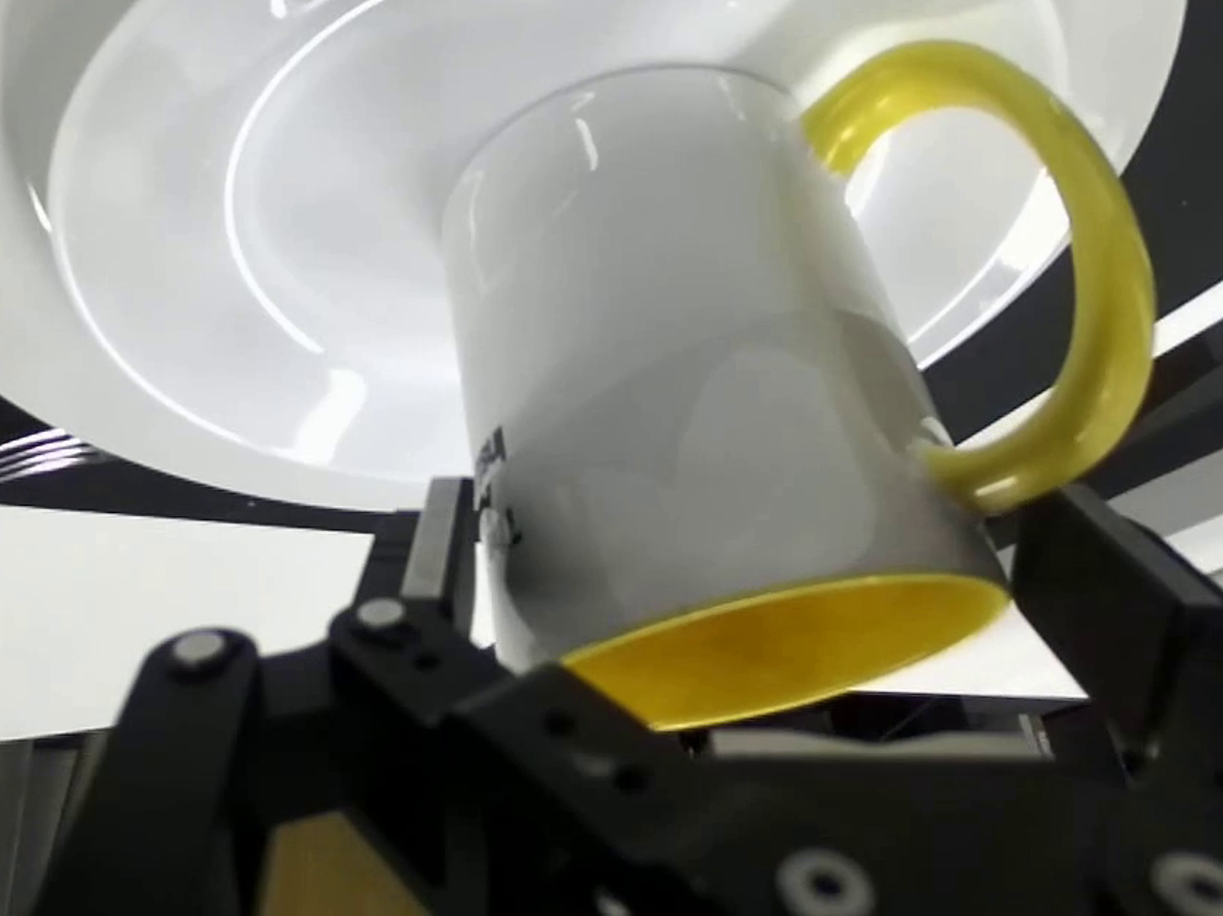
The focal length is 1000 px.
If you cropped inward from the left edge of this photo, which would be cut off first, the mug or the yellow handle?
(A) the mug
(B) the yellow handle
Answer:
A
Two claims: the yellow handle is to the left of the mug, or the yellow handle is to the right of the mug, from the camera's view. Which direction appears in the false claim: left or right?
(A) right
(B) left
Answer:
B
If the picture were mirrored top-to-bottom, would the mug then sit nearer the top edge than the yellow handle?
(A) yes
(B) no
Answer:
A
